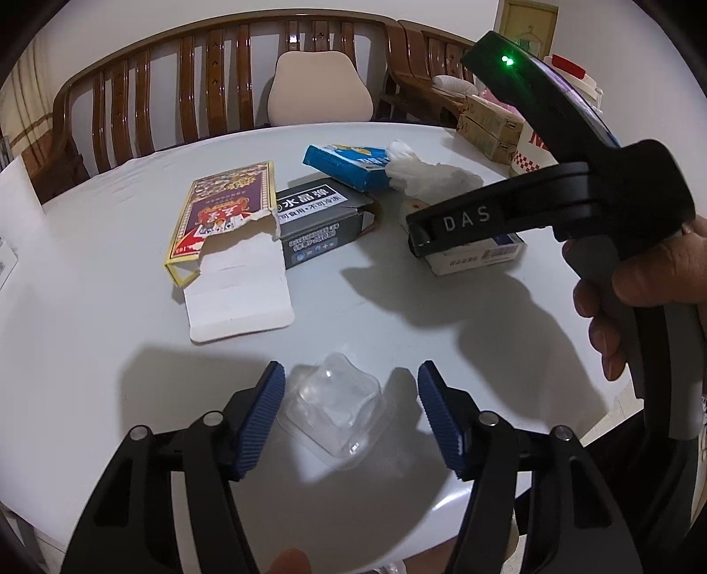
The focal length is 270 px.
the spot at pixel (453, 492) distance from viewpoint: 9.5 cm.
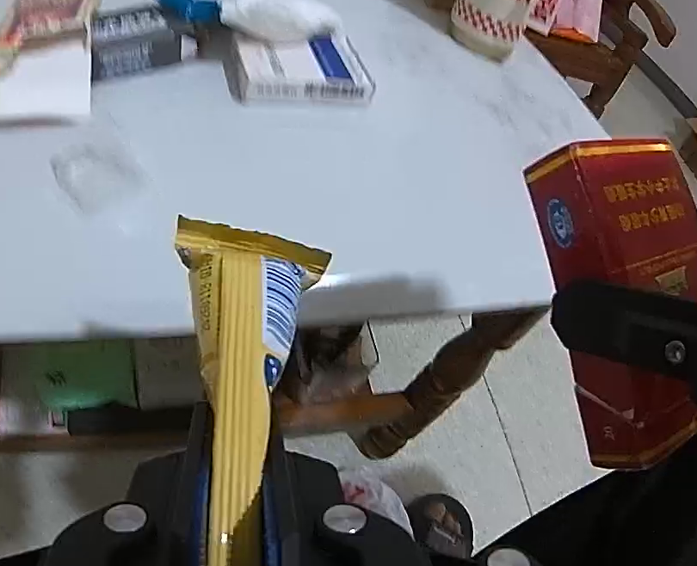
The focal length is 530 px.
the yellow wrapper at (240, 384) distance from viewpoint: 9.9 cm.
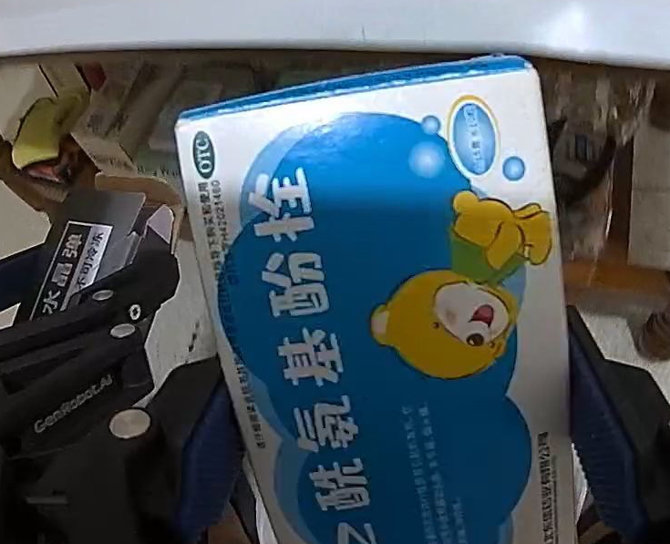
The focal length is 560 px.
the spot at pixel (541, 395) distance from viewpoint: 9.2 cm.
